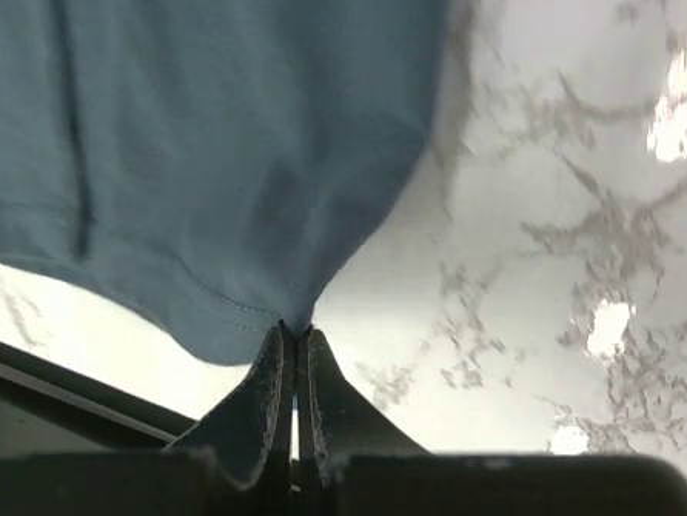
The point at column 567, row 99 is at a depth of 14.7 cm.
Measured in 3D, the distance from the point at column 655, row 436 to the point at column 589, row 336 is 3.5 cm.
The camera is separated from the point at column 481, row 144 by 15.9 cm.
